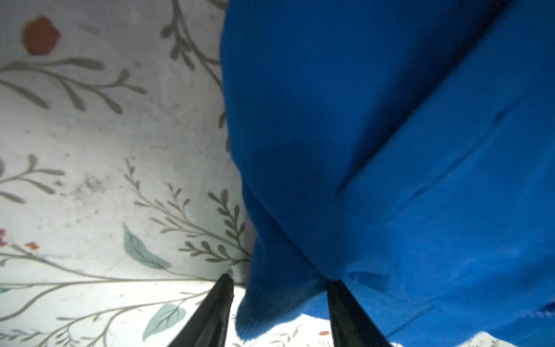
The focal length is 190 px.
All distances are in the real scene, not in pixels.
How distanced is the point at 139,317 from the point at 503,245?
17.6cm

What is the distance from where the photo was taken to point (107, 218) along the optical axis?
8.0 centimetres

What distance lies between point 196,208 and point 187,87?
0.046 meters

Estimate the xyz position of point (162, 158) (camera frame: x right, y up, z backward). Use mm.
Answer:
(-44, 5, -74)

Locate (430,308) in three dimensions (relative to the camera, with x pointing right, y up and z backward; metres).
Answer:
(0.083, -0.068, -0.105)

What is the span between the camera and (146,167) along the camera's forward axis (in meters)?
0.074

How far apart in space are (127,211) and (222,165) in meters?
0.043

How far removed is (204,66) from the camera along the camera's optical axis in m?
0.065

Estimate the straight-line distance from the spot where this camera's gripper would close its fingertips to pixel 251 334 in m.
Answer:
0.031

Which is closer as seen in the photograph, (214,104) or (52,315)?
(214,104)

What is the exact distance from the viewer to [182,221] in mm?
85

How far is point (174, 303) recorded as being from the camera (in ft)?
0.339

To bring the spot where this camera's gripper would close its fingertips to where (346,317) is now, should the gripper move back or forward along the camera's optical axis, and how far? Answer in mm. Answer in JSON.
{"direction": "back", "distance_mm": 28}

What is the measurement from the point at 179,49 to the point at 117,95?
0.025m

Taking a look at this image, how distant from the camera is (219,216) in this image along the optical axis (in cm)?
8.7

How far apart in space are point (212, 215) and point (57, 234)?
0.062 meters

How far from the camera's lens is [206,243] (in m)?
0.092

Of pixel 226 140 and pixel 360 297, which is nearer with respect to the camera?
pixel 226 140

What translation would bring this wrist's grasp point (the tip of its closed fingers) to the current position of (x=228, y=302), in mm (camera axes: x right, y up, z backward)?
(-22, -5, 6)

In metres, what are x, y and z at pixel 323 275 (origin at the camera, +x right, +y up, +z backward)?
(0.021, -0.043, -0.087)

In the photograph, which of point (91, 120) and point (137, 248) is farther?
point (137, 248)

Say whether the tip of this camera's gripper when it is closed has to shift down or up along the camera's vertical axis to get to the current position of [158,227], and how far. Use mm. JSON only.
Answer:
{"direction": "up", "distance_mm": 28}

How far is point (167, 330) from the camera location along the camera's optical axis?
0.111 m

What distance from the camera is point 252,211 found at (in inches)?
3.22

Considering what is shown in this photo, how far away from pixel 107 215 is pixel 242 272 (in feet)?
0.212
